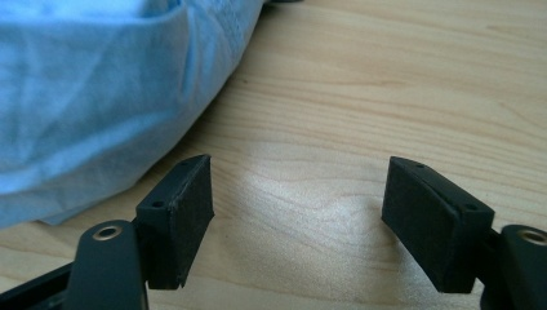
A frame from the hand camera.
Input: Estimate how far from the lens the spot at pixel (235, 284) is.
Output: It's roughly 3.9 in from the lens.
Input: Tell me how far into the scene the cloth at (97, 84) sits, measured from the camera.
Output: 2.6 in from the camera.
Input: How far off is the spot at pixel (181, 27) from whoever took this picture?
Output: 2.9 in or so.
Input: Pick the farther one: the spot at pixel (177, 185) or the spot at pixel (276, 40).
Output: My answer is the spot at pixel (276, 40).
Input: Of the two, the spot at pixel (249, 134) and the spot at pixel (240, 243), which one is farther back?
Output: The spot at pixel (249, 134) is farther.
